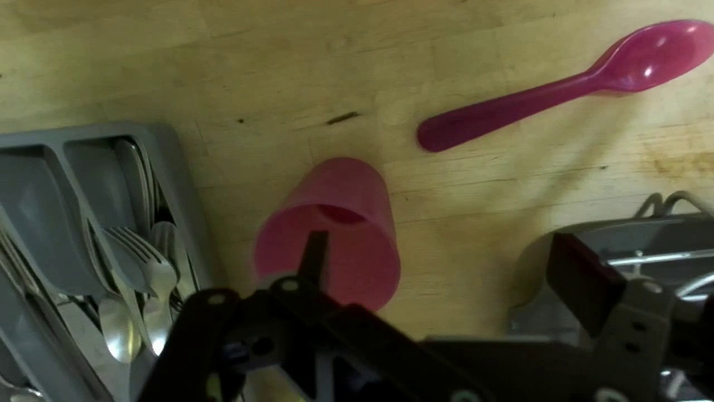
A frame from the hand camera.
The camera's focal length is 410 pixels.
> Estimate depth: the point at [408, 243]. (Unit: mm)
297 millimetres
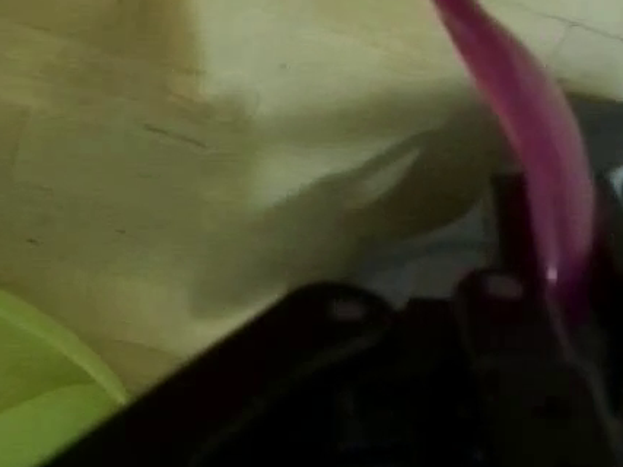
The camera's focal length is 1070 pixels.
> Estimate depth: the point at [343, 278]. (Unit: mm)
318 millimetres
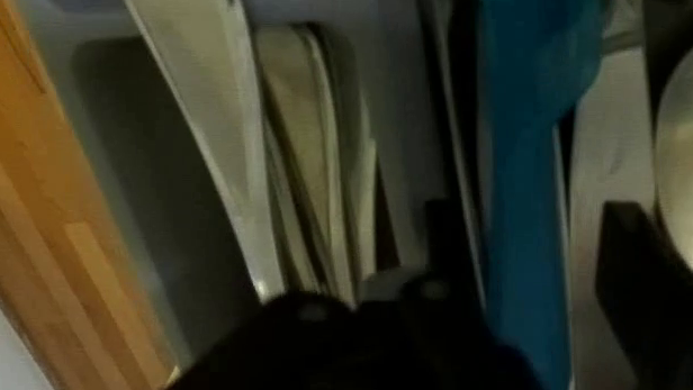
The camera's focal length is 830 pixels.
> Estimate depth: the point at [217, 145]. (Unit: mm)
172 millimetres
